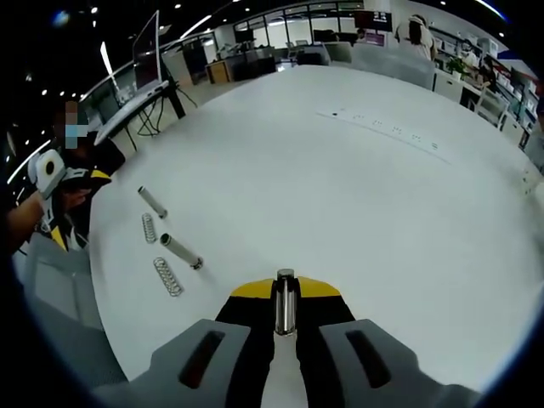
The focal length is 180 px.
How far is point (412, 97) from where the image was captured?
16.20 inches

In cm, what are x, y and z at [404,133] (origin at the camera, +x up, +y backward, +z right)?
(13.1, -27.3, 24.4)

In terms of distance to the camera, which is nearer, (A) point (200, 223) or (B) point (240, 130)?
(A) point (200, 223)

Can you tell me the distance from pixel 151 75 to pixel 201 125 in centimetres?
25.3

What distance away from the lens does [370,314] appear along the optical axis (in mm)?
119

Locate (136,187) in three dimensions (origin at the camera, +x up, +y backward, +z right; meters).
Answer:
(0.028, -0.306, -0.315)

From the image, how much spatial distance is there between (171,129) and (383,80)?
84.5 centimetres

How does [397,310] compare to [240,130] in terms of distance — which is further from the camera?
[240,130]

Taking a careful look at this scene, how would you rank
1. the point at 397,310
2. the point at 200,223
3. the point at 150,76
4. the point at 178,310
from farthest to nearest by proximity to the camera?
the point at 150,76
the point at 200,223
the point at 178,310
the point at 397,310

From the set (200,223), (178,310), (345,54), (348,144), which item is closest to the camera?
(178,310)

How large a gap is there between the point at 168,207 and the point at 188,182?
0.181 feet

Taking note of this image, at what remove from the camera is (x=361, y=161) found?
23.8cm

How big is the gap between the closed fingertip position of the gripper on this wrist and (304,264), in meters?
0.041

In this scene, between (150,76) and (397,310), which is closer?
(397,310)

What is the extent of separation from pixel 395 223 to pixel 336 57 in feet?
8.116

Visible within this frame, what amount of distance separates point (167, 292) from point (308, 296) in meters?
0.169

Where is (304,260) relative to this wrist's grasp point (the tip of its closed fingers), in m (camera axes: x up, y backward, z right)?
(0.004, -0.039, 0.020)

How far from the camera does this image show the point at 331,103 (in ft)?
1.266

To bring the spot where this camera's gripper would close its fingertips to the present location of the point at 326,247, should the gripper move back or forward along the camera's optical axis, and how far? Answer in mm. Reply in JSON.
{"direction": "forward", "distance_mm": 43}

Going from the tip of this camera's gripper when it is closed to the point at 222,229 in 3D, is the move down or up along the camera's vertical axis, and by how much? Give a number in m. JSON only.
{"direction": "up", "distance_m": 0.027}

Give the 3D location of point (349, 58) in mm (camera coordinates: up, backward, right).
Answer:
(1696, -1536, 841)

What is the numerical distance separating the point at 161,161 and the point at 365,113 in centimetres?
47.5

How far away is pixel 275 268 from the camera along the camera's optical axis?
16.4 cm

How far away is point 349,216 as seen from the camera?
0.610 ft

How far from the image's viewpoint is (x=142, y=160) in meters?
0.390

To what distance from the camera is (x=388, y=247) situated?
15.4 centimetres

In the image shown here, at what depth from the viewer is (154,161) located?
358 mm
